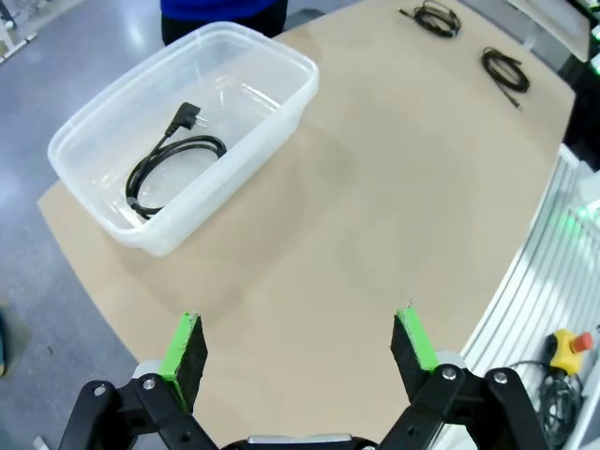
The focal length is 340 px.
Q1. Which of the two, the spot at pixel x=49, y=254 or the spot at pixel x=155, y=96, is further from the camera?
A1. the spot at pixel x=49, y=254

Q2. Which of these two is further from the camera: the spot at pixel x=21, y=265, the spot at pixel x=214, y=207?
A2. the spot at pixel x=21, y=265

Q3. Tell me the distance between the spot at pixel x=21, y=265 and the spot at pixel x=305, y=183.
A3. 60.3 in

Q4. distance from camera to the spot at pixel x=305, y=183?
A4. 18.7 in

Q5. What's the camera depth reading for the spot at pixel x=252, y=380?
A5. 14.3 in

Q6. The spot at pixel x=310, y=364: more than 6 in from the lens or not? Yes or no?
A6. yes

